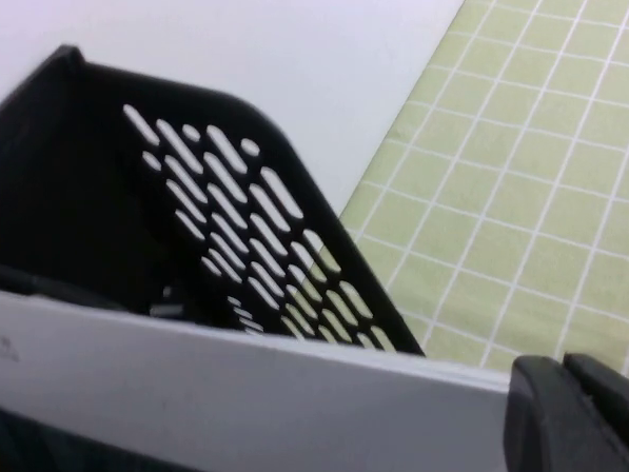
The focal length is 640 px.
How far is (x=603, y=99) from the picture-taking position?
0.58m

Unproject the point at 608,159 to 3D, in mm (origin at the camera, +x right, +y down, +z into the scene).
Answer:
(245, -64, 538)

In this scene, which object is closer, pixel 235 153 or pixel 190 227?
pixel 235 153

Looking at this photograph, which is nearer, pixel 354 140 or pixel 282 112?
pixel 282 112

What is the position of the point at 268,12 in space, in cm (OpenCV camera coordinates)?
(-2.5, -12.1, 35.0)

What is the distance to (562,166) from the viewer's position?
1.782ft

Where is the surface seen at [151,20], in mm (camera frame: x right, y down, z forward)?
(-68, -90, 269)

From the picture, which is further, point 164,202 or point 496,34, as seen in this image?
point 496,34

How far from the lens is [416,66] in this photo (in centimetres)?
62.2

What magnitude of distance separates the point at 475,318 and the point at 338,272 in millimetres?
234

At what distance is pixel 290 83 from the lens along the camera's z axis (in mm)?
397

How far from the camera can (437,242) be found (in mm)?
518

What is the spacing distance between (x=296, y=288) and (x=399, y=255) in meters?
0.23

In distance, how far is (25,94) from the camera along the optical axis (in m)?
0.22

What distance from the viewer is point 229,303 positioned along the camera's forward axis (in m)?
0.36

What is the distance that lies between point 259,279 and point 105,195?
8.5 cm

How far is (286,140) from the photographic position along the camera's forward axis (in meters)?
0.21

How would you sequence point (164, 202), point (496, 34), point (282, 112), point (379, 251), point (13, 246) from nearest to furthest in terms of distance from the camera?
point (13, 246) → point (164, 202) → point (282, 112) → point (379, 251) → point (496, 34)

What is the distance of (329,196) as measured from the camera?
1.673 ft

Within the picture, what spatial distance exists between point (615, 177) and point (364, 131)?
20.8 centimetres

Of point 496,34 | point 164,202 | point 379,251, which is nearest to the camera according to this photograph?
point 164,202

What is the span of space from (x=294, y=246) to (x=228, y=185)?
4.3cm

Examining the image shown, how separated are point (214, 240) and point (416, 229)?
0.26 metres
